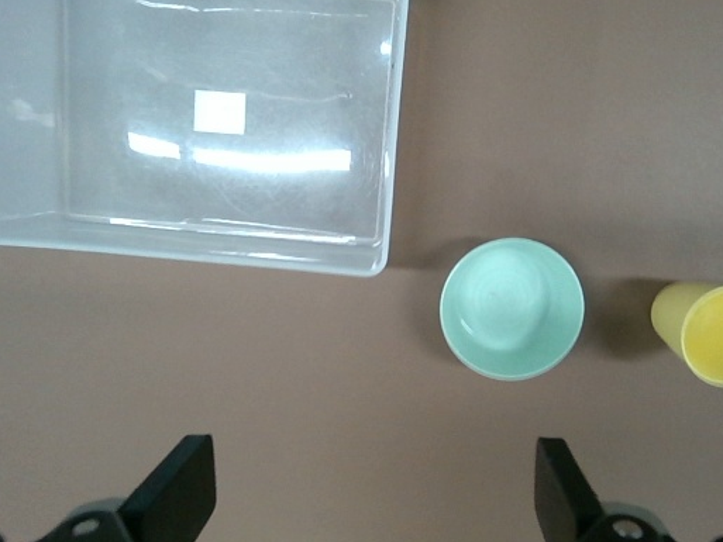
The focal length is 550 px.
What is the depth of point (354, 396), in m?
0.52
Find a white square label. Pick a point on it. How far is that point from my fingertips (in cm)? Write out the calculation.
Where the fingertips would meet: at (374, 469), depth: about 16.4 cm
White square label: at (217, 109), depth: about 48.1 cm
Ahead = object depth - fingertip depth = 48.1 - 16.4 = 31.7 cm
Right of the fingertips: about -15.9 cm
Down from the fingertips: about -19.9 cm
Total distance = sqrt(ahead^2 + right^2 + down^2) = sqrt(31.7^2 + (-15.9)^2 + (-19.9)^2) = 40.7 cm
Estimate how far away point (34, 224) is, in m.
0.46
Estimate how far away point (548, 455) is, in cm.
13.7
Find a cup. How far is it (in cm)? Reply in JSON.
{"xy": [722, 328], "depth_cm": 46.0}
